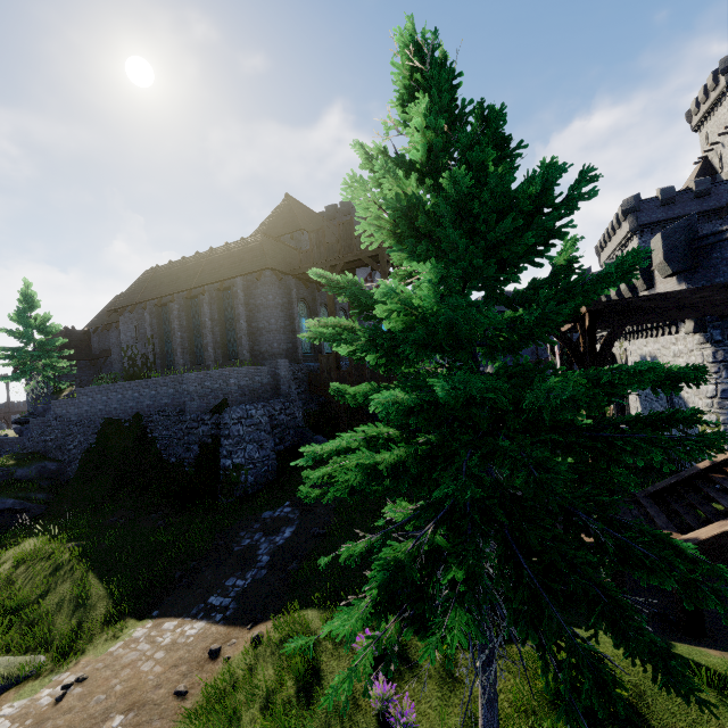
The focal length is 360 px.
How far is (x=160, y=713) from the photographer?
7613mm

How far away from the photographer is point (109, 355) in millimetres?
33656

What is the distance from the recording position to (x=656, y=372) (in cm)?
312

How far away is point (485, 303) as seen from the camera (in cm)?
539

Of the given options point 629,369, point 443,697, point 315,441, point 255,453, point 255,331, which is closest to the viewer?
point 629,369

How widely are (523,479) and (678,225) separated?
18042 millimetres

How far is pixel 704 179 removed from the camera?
38.9 m

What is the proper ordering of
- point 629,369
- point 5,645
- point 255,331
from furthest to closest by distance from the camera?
point 255,331 > point 5,645 > point 629,369

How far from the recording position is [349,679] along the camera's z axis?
2.92 metres

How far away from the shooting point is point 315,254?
920 inches

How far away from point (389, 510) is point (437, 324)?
4.56 metres

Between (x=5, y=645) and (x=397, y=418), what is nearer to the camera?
(x=397, y=418)

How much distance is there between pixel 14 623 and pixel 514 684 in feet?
48.9

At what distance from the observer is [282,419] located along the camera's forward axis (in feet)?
65.2

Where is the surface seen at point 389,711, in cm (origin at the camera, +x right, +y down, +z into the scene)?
(46, 624, 654)

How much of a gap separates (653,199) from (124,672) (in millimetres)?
56653

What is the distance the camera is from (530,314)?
4.23 meters

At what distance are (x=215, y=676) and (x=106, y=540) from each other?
8854 millimetres

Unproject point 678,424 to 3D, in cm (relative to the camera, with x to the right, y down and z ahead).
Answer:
(378, 73, 437)

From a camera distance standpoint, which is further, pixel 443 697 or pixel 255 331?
pixel 255 331

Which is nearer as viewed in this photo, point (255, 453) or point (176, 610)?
point (176, 610)

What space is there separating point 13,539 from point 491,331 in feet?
79.0

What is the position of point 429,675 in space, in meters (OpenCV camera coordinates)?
(1.29, 6.12, 7.16)
